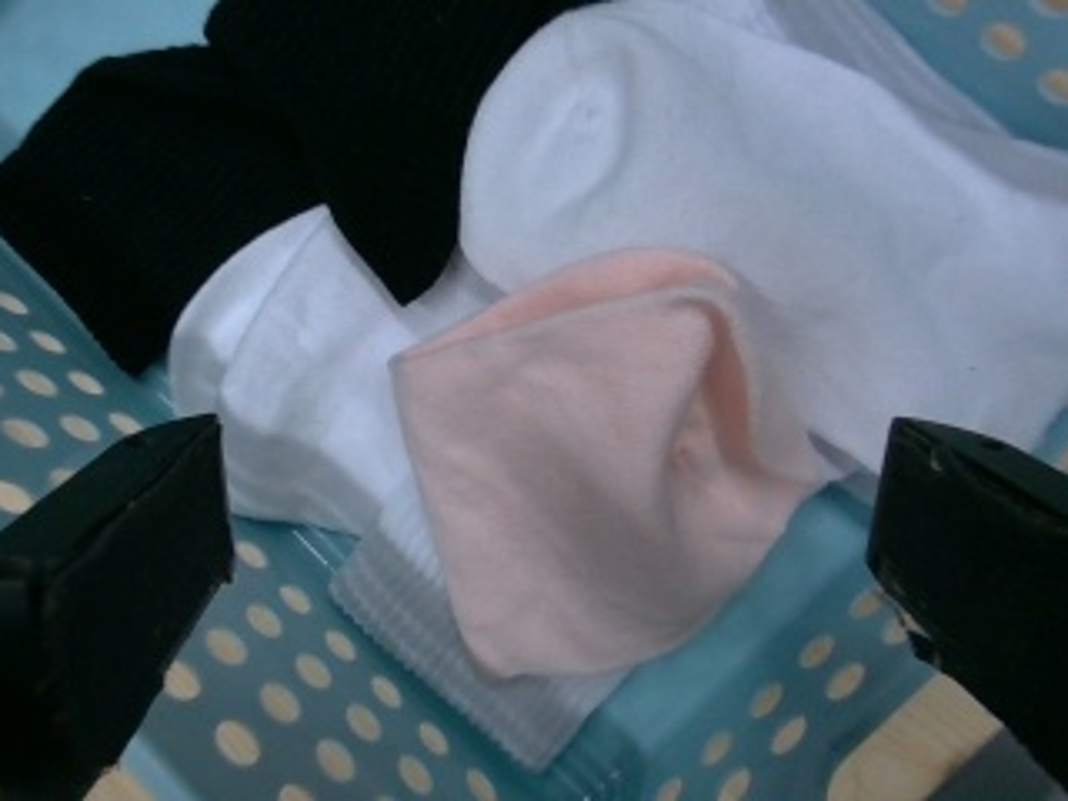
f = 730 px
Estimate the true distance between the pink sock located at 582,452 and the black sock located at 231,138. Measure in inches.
I'd say 4.9 in.

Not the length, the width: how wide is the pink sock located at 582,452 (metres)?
My estimate is 0.074 m.

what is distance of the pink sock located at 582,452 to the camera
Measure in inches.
About 5.4 in from the camera.

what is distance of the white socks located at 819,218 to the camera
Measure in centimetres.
That's 14.7 cm.

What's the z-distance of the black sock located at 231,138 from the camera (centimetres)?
Depth: 18.6 cm.

